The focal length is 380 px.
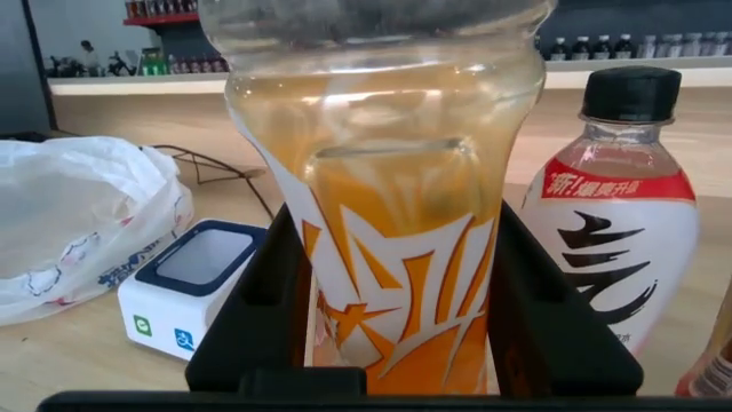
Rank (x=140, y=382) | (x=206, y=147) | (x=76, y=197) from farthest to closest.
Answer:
(x=206, y=147)
(x=76, y=197)
(x=140, y=382)

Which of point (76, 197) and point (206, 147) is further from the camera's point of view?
point (206, 147)

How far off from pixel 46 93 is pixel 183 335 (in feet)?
2.21

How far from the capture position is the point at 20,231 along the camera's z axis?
0.49 meters

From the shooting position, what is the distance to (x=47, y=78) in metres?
0.69

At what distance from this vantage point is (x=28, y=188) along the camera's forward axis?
495 millimetres

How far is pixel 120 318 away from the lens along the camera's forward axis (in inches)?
13.78

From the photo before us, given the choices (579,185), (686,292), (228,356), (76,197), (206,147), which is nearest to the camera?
(228,356)

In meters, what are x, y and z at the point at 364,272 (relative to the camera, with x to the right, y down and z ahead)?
(0.000, 0.014, 0.079)

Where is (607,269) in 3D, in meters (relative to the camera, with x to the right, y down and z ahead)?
(0.094, 0.024, 0.142)

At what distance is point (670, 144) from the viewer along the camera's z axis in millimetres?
475

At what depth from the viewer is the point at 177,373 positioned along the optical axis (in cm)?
28.8

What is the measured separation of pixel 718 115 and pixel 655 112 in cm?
44.6

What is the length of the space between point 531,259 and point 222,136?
0.73 m

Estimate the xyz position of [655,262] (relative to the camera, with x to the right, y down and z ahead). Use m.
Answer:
(0.109, 0.021, 0.138)

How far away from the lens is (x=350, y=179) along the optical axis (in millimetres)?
71

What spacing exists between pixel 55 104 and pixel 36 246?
493 mm

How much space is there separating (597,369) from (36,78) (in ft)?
3.02

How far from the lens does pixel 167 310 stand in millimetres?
283

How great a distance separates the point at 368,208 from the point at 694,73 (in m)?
0.46

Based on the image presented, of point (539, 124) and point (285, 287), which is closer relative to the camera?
point (285, 287)

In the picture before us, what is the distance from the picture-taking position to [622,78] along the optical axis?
141mm

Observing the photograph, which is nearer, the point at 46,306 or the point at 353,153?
the point at 353,153
